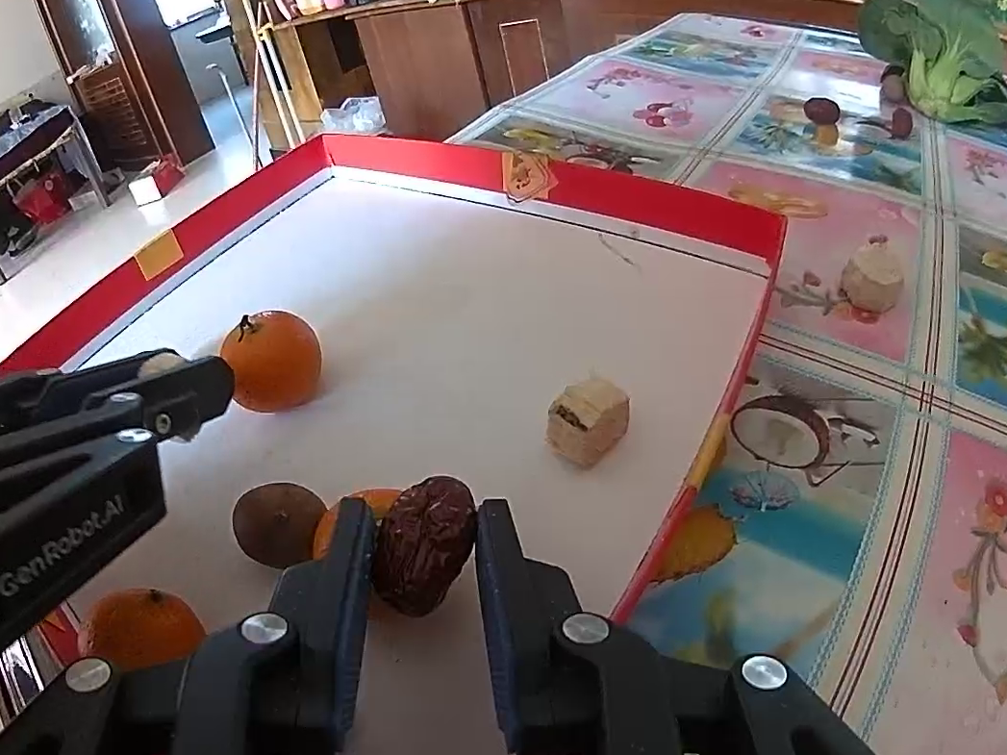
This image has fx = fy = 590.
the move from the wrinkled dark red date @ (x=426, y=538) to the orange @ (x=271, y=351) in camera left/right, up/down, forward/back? Left by 48 millimetres / up by 39 millimetres / forward by 66 millimetres.
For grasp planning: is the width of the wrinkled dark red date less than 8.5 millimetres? No.
